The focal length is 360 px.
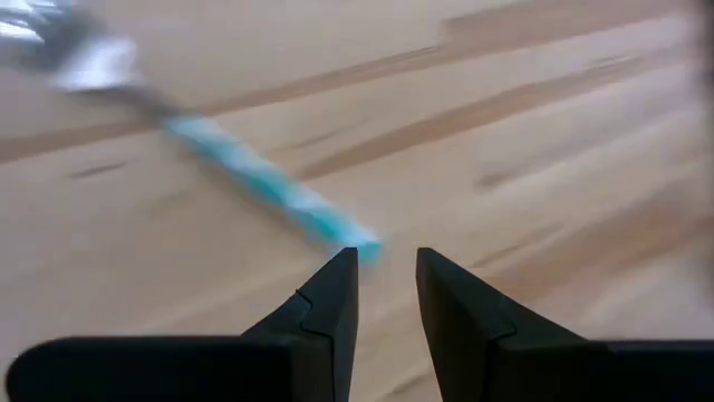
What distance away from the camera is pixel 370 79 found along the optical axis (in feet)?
0.688

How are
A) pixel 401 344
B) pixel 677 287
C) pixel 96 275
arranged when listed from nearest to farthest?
pixel 96 275, pixel 401 344, pixel 677 287

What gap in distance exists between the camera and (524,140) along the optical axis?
0.264 metres

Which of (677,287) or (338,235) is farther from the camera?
(677,287)

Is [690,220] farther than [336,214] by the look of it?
Yes

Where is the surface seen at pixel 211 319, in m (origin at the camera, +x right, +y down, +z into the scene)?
(-0.073, 0.057, 0.177)

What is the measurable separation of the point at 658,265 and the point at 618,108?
0.512 ft

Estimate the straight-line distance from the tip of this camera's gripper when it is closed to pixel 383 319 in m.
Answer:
0.119

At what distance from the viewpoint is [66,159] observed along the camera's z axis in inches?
5.99

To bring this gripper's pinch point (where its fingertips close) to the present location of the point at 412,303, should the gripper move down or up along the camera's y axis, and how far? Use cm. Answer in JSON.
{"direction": "down", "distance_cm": 4.3}

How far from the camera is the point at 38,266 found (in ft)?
0.488

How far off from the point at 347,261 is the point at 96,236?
0.129 metres

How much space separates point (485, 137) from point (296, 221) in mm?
143

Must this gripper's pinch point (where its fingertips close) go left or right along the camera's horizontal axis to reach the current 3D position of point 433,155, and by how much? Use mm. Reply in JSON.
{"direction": "right", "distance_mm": 37}

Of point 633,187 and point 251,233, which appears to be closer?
point 251,233

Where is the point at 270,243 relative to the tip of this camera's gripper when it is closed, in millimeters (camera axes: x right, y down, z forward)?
(-56, 2, 79)

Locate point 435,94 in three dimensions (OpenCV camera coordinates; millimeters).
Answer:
(48, -70, 229)

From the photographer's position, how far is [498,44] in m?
0.250

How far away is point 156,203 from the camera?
0.166 meters

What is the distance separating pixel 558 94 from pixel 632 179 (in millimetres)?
118

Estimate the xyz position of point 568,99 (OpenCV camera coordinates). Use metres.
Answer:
(0.165, -0.082, 0.283)

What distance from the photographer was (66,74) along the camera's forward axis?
0.497 ft

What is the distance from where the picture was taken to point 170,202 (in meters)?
0.169

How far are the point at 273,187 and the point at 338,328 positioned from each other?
134 mm

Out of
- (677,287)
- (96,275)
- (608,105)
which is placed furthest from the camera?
(677,287)

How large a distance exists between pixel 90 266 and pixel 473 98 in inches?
9.21

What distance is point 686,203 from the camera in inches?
14.15
